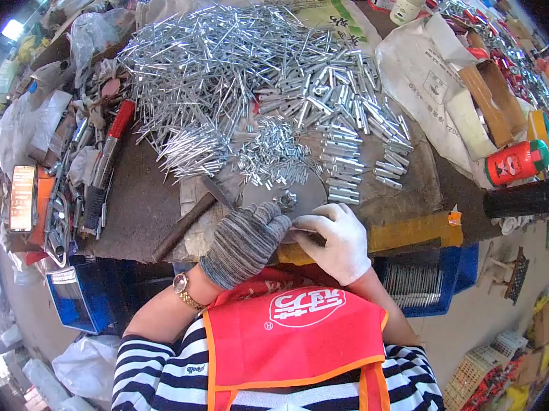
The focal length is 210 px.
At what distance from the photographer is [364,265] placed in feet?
0.882

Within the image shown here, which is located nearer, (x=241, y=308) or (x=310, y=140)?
(x=241, y=308)

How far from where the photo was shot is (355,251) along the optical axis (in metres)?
0.261

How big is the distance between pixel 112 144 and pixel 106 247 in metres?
0.213

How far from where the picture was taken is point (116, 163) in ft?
1.133

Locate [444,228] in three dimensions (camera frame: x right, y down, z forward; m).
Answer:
(0.322, 0.040, 0.304)

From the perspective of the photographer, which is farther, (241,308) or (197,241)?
(197,241)

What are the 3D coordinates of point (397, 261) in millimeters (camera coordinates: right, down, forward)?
(360, 161, 527)

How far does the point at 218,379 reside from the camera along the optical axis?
0.154m

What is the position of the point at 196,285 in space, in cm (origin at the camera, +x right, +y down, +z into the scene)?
(-10.2, 10.3, 24.8)

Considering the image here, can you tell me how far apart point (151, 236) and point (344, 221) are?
319 mm

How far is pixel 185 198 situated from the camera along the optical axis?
0.337m

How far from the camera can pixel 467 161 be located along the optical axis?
0.294 meters

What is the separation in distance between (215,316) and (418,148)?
17.24 inches

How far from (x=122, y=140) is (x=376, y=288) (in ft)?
1.814

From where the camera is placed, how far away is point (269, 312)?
0.245 meters

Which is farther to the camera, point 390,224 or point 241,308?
point 390,224

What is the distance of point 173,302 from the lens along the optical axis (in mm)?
240

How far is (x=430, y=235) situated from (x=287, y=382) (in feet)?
1.102

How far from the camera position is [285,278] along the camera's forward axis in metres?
0.363

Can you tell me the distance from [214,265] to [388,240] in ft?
0.894
